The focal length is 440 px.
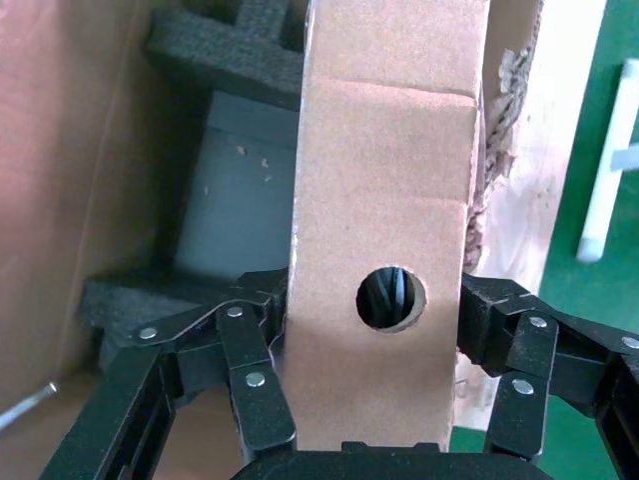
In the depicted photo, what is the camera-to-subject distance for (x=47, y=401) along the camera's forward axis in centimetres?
35.7

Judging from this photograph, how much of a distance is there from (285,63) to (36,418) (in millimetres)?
353

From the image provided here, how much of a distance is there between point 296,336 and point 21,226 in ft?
0.855

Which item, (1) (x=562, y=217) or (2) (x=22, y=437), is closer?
(2) (x=22, y=437)

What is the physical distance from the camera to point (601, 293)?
3.895ft

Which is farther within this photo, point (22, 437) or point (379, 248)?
point (22, 437)

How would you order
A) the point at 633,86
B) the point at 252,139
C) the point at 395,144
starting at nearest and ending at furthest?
the point at 395,144, the point at 252,139, the point at 633,86

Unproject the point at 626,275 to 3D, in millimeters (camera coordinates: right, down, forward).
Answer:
(876, 101, 1185)

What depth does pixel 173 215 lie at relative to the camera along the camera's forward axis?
505mm

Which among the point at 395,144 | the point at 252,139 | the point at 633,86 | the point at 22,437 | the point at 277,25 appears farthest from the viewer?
the point at 633,86

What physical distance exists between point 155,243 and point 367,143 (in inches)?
17.20

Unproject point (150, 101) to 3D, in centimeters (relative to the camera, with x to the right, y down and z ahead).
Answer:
(-16.8, -13.7, 44.2)

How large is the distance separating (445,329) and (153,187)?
43.5cm

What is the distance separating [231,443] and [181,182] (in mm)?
286

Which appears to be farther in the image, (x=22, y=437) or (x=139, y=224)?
(x=139, y=224)

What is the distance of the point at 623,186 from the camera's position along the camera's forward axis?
3.783 feet

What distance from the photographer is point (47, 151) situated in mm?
308

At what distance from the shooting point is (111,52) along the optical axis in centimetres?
35.9

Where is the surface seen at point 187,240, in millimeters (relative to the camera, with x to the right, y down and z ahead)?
(-148, 1, 497)

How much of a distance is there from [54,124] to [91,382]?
225 mm

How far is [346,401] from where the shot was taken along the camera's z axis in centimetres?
12.3

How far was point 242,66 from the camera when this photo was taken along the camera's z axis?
0.398 metres

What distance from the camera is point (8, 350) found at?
31.0cm
